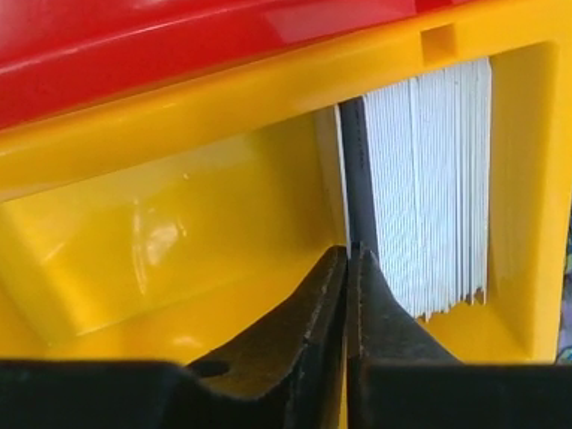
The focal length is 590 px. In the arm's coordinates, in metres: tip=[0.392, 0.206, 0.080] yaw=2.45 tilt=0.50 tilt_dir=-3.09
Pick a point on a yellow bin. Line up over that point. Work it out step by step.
Yellow bin: pixel (138, 226)
Spot straight below the gripper: (288, 157)
Error right in the picture ≈ -0.052 m
Error up in the picture ≈ -0.016 m
Picture right, in the arm's axes = (cos(yaw), sin(yaw)) = (cos(2.45), sin(2.45)) = (-0.770, 0.638)
Picture up, in the arm's axes = (-sin(yaw), cos(yaw)) = (-0.638, -0.770)
Move = error right × picture right + error up × picture up = -0.052 × (-0.770, 0.638) + (-0.016) × (-0.638, -0.770) = (0.050, -0.021) m
Target = tip + move = (0.392, 0.206) + (0.050, -0.021) = (0.442, 0.185) m
Distance to move = √(0.050² + (-0.021)²) = 0.054 m
Lined up already (within 0.02 m)? 0.054 ≥ 0.02, so no
